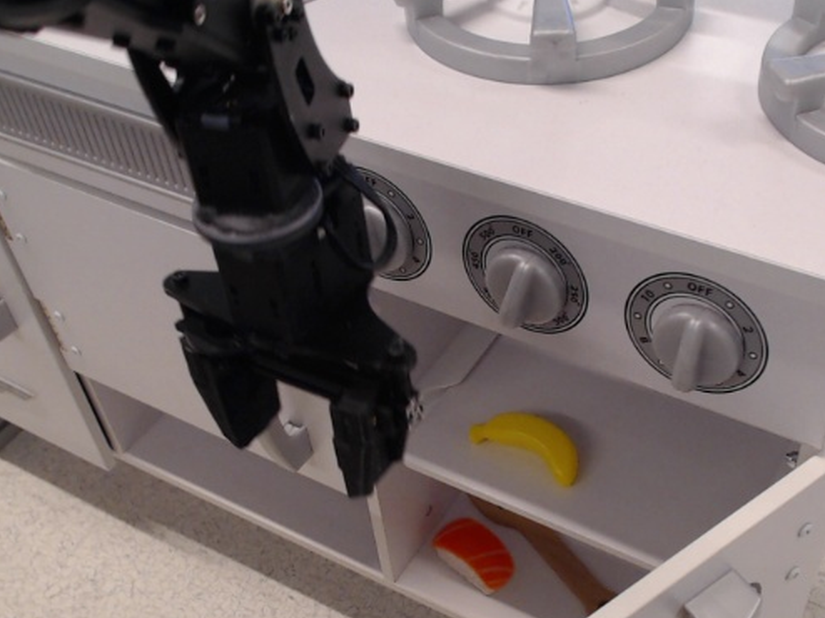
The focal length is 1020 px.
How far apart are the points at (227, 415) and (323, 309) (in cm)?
6.8
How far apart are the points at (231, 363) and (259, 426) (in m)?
0.04
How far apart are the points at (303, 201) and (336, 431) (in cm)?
7.9
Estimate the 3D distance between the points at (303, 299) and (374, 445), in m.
0.06
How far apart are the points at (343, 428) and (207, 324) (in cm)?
6.6
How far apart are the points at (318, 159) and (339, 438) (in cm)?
9.6
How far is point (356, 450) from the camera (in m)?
0.34
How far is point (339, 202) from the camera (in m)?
0.33
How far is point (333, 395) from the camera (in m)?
0.35
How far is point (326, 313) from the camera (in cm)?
33.9
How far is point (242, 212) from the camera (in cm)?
30.2
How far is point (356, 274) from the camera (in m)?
0.35
